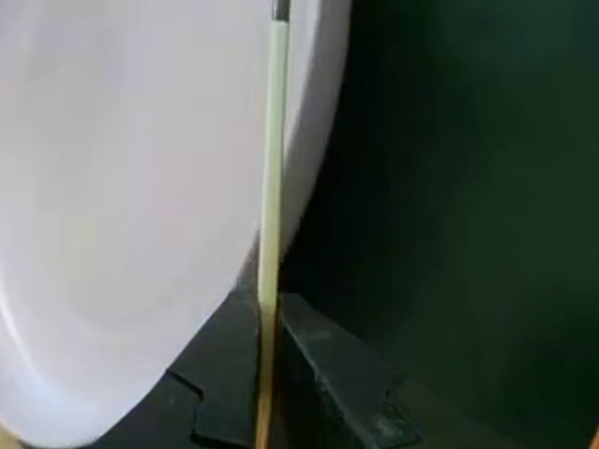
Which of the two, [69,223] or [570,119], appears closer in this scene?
[570,119]

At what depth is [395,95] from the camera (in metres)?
0.169

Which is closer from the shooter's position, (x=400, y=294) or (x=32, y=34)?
(x=400, y=294)

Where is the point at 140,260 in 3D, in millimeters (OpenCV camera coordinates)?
(-57, 13, 222)

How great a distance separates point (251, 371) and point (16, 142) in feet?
0.836

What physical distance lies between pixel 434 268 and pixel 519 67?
0.160 feet

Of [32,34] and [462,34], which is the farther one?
[32,34]

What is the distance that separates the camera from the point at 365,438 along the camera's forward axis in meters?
0.064

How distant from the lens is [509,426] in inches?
5.50

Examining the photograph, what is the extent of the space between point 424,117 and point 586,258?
0.051 meters

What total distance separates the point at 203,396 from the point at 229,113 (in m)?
0.143

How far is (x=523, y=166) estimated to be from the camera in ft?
0.475

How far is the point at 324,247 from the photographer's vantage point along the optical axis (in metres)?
0.179

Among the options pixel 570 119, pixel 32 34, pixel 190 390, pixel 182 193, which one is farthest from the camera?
pixel 32 34

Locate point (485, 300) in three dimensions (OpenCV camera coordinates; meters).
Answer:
(0.040, 0.017, 0.147)

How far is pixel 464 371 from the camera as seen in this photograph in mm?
148

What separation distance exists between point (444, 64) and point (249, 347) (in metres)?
0.104

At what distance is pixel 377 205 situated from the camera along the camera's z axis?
0.169 meters

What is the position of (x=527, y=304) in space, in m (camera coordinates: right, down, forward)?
(0.047, 0.017, 0.141)

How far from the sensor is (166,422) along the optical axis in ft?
0.205

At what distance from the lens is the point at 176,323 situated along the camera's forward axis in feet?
0.655

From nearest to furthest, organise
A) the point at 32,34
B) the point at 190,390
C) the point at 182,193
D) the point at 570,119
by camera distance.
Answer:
the point at 190,390
the point at 570,119
the point at 182,193
the point at 32,34

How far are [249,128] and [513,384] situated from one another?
3.97 inches
